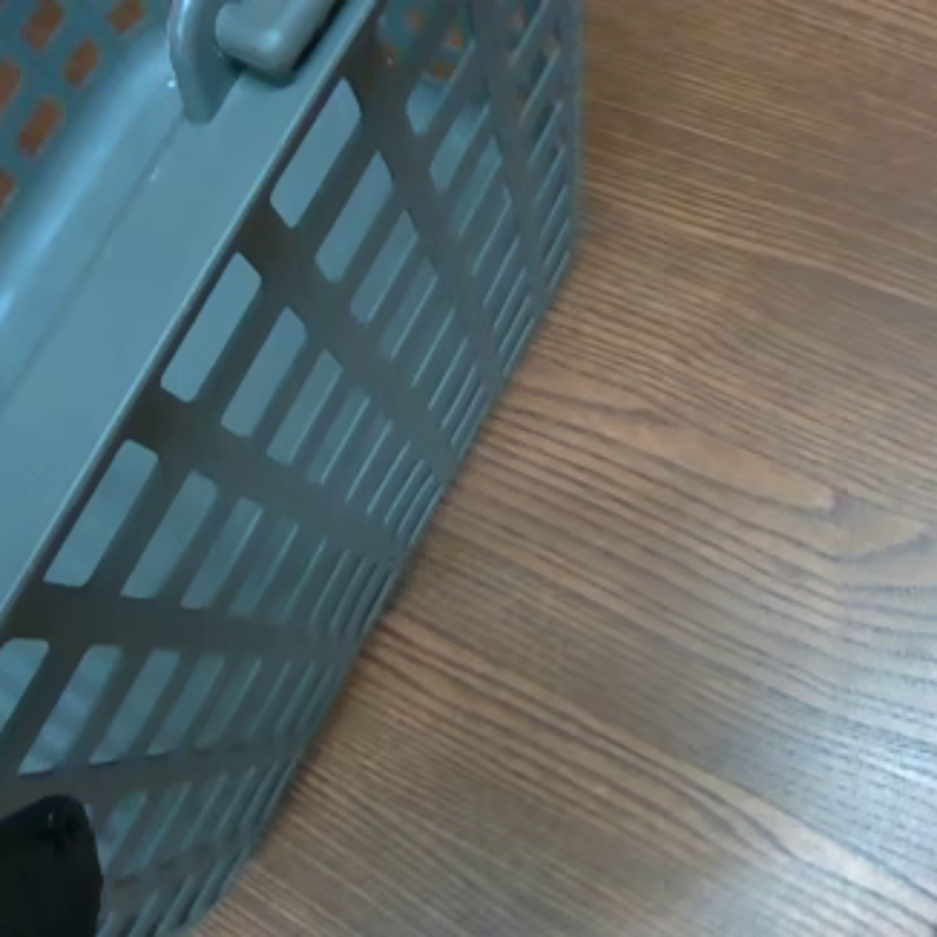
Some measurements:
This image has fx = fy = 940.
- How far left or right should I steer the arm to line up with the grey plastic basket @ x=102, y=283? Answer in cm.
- 7 centimetres left, more or less.
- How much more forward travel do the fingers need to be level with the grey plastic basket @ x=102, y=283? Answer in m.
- 0.06 metres more.
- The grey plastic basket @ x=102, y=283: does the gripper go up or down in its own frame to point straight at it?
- Move up.
